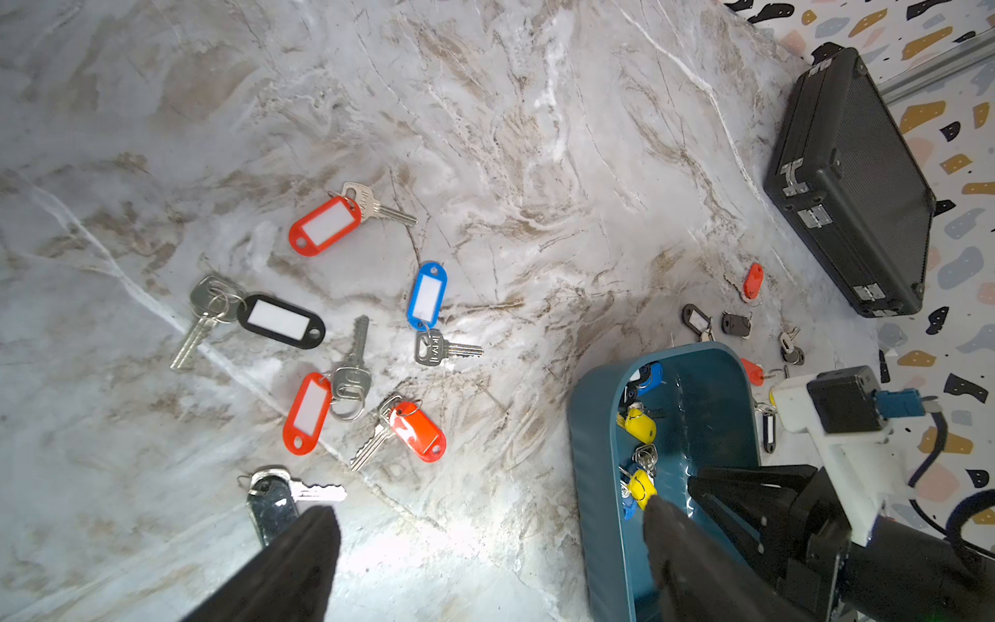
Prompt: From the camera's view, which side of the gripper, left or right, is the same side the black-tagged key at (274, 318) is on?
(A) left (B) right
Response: A

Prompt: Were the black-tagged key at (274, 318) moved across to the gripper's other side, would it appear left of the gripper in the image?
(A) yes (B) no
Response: B

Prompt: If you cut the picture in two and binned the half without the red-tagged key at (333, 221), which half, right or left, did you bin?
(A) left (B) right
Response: B

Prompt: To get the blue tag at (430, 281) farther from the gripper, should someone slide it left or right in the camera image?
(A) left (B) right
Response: A

